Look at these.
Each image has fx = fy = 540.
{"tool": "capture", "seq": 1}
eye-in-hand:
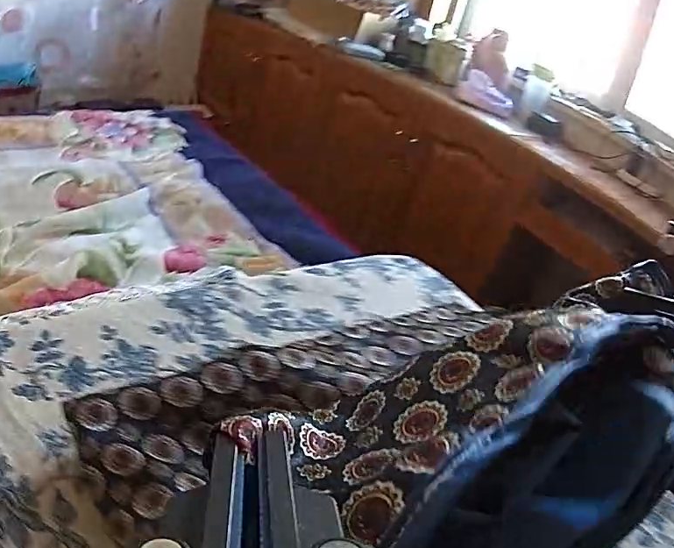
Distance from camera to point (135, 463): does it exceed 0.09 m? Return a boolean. true
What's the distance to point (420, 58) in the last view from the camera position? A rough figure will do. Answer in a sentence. Point (420, 58) in the last view has a depth from the camera of 1.7 m.
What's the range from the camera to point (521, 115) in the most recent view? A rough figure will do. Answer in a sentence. The camera's distance to point (521, 115) in the most recent view comes out to 1.5 m.
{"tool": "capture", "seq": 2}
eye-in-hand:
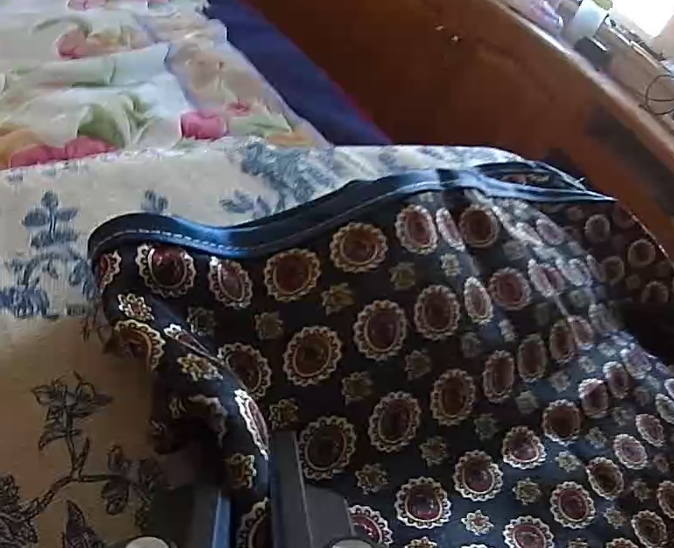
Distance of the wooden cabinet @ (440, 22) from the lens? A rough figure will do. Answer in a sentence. The z-distance from the camera to the wooden cabinet @ (440, 22) is 1.3 m.
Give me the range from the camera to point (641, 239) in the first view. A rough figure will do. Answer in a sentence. From the lens, point (641, 239) in the first view is about 1.1 m away.
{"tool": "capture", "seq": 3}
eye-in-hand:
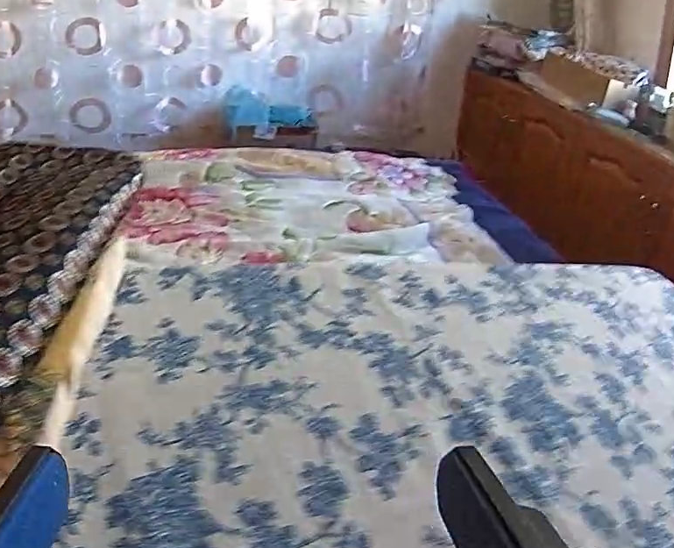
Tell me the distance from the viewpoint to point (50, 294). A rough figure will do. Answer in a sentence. The estimated depth of point (50, 294) from the camera is 0.2 m.
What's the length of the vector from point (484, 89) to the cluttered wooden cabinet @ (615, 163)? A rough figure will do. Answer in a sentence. Measured point to point, point (484, 89) and the cluttered wooden cabinet @ (615, 163) are 0.8 m apart.
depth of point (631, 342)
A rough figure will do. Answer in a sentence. Point (631, 342) has a depth from the camera of 0.4 m.
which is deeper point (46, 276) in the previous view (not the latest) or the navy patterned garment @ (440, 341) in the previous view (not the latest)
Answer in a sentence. Checking point (46, 276) in the previous view (not the latest) against the navy patterned garment @ (440, 341) in the previous view (not the latest), the farther from the camera turns out to be the navy patterned garment @ (440, 341) in the previous view (not the latest).
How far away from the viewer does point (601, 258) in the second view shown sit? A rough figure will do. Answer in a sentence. From where the picture was taken, point (601, 258) in the second view shown is about 0.2 m away.
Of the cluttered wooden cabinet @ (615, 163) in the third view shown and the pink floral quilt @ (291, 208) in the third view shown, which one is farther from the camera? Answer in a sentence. Of the two, the pink floral quilt @ (291, 208) in the third view shown and the cluttered wooden cabinet @ (615, 163) in the third view shown, the farther is the cluttered wooden cabinet.
